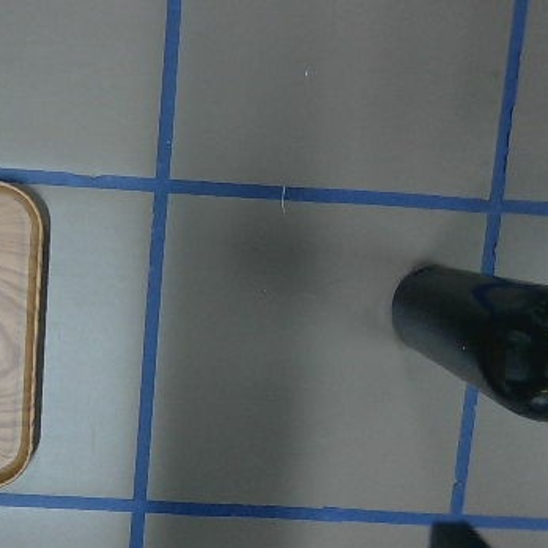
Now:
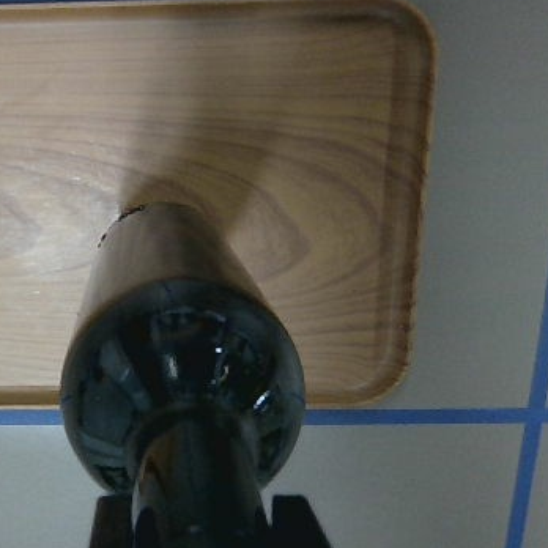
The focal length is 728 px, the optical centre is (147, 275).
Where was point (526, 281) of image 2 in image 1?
[124, 396]
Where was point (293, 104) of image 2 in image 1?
out of view
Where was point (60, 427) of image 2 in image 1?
out of view
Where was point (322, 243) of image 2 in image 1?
out of view
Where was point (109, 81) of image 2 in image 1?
out of view
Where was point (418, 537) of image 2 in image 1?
out of view
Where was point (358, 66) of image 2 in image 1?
out of view
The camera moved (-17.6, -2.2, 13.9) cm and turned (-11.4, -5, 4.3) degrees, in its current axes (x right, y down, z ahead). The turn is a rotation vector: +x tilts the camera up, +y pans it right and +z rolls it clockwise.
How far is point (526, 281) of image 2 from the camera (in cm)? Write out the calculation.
Same point in image 1: (124, 396)
Lens distortion: small
With the camera's turn undone = (124, 396) rotated by (11.4, 5, -4.3) degrees = (191, 249)
Parallax in x = 191 - 526 = -335 px
Pixels from centre = 191 - 147 = 44 px
Depth = (focal length * move right - pixels from centre * move ahead) / parallax = (728 * (-17.6) - 44 * 13.9) / (-335) = (-12812.8 - 611.6) / (-335) = -13424.4 / (-335) = 40.1 cm
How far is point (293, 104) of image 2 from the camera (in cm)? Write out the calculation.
Same point in image 1: out of view, so can't triangulate
Depth ≈ 37.4 cm
